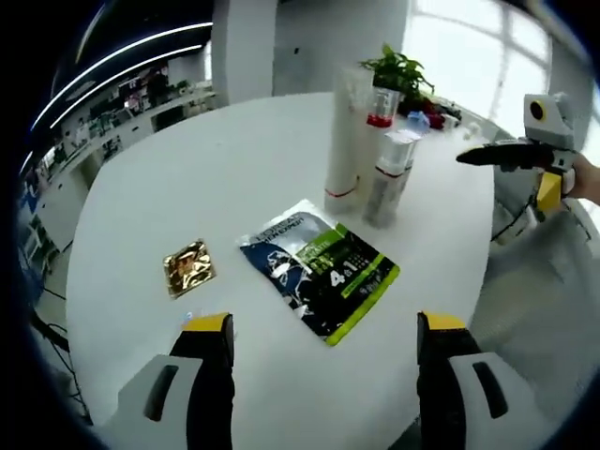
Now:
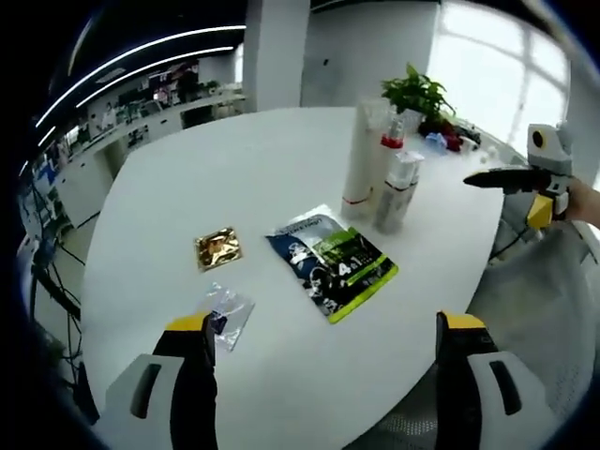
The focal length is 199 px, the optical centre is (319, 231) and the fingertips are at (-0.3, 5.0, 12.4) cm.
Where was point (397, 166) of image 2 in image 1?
[389, 149]
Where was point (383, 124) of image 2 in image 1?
[368, 101]
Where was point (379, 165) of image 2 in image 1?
[366, 149]
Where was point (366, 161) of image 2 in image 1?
[350, 145]
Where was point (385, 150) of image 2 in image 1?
[372, 130]
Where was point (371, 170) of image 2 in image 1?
[357, 155]
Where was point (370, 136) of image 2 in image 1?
[354, 115]
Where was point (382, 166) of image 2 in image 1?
[371, 149]
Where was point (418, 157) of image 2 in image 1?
[414, 137]
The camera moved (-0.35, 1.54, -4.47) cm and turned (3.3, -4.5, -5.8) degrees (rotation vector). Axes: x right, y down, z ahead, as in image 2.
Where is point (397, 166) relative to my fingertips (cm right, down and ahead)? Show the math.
In image 1: (389, 149)
Lens distortion: small
Corrected for the turn = (389, 149) rotated by (-3.3, 4.5, 5.8) degrees = (413, 168)
Disparity in x = 413 - 397 = 16 px
Pixels from centre = 413 - 319 = 94 px
Depth = (focal length × move right - pixels from centre × move ahead) / disparity = (199 × (-0.35) - 94 × (-4.47)) / 16 = (-69.65 - (-420.18)) / 16 = 350.53 / 16 = 21.9 cm
Right of the camera ≈ 9.4 cm
Down from the camera ≈ -7.8 cm
From the fingertips = (right, down, depth) - fingertips = (9.4, -7.8, 21.9) - (-0.3, 5.0, 12.4) = (9.7, -12.8, 9.5) cm
Between the fingers? no
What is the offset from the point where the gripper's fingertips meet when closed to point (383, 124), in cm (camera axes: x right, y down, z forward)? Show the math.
In image 1: (368, 101)
Lens distortion: large, but it has little effect on this depth
Corrected for the turn = (368, 101) rotated by (-3.3, 4.5, 5.8) degrees = (395, 120)
Disparity in x = 395 - 383 = 12 px
Pixels from centre = 395 - 319 = 76 px
Depth = (focal length × move right - pixels from centre × move ahead) / disparity = (199 × (-0.35) - 76 × (-4.47)) / 12 = (-69.65 - (-339.72)) / 12 = 270.07 / 12 = 22.5 cm
Right of the camera ≈ 8.5 cm
Down from the camera ≈ -14.1 cm
From the fingertips = (right, down, depth) - fingertips = (8.5, -14.1, 22.5) - (-0.3, 5.0, 12.4) = (8.8, -19.1, 10.1) cm
Between the fingers? no
